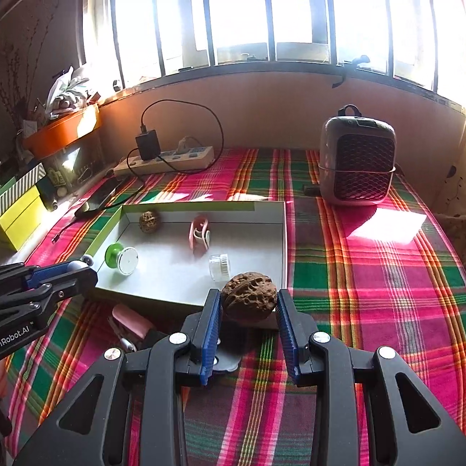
### Work out which of the plaid cloth at column 376, row 291 and the brown pitted nut at column 248, row 296 is closer to the camera.
brown pitted nut

### would the brown pitted nut at column 248, row 296 be more than 6 cm across
no

